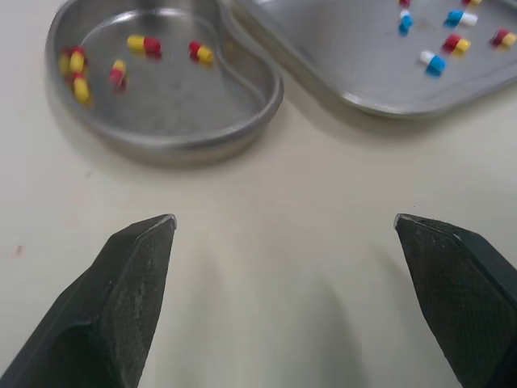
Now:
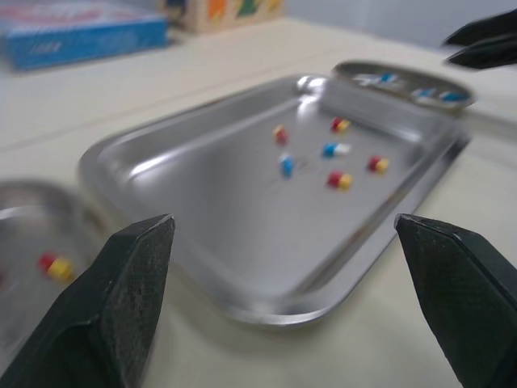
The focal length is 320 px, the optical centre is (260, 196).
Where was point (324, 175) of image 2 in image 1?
[442, 38]
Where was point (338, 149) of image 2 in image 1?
[463, 18]
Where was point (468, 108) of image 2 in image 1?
out of view
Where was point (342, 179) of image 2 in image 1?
[460, 43]
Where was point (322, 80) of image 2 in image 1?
out of view
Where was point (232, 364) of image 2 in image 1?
[330, 141]
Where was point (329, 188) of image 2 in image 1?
[443, 51]
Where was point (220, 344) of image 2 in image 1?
[323, 128]
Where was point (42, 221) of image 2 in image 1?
[189, 20]
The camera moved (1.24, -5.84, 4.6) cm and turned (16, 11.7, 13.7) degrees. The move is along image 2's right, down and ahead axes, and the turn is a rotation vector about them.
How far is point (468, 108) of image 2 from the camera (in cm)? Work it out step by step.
Same point in image 1: out of view, so can't triangulate
Depth ≈ 40.6 cm
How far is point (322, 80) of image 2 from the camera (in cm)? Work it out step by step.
Same point in image 1: out of view, so can't triangulate
Depth ≈ 38.1 cm
